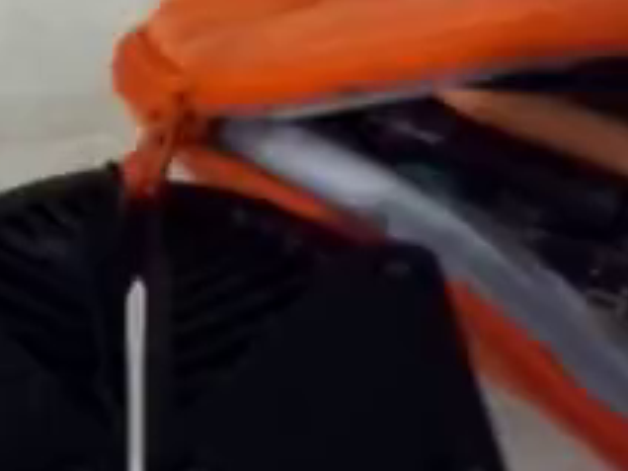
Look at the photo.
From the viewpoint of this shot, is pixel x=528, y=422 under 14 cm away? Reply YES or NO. NO
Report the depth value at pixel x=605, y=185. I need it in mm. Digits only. 234
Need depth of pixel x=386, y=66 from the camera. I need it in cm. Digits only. 19.6
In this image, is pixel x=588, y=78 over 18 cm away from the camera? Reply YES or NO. YES
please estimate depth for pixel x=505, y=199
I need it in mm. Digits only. 236
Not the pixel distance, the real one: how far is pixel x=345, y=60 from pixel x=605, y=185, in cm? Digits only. 6.8
